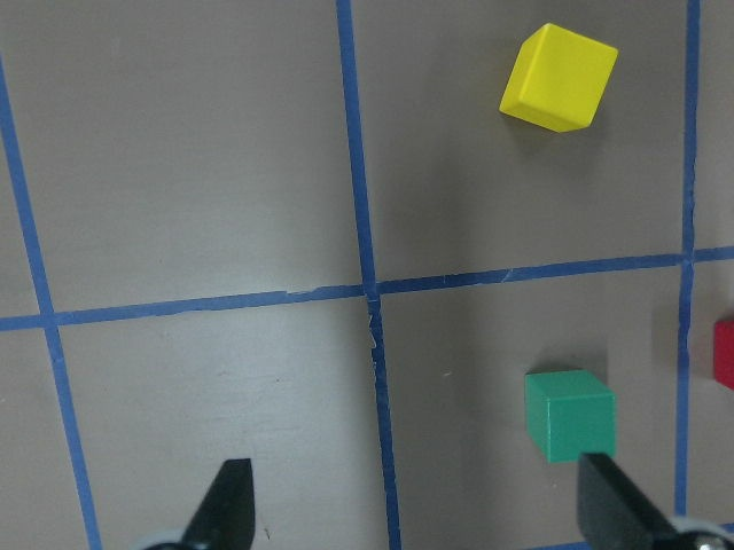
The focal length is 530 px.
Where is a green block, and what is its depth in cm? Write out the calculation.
Pixel: (569, 406)
Edges: (568, 371), (574, 460)
Span in the image = sqrt((574 - 568)^2 + (460 - 371)^2) = 89 px
Real span: about 6.4 cm
Depth = focal length * real span / span in the image = 530 * 6.4 / 89 = 38.1 cm
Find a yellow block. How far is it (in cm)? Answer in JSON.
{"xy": [562, 71], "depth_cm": 32.7}
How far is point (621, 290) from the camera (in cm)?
40.5
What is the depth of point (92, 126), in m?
0.367
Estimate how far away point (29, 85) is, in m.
0.360
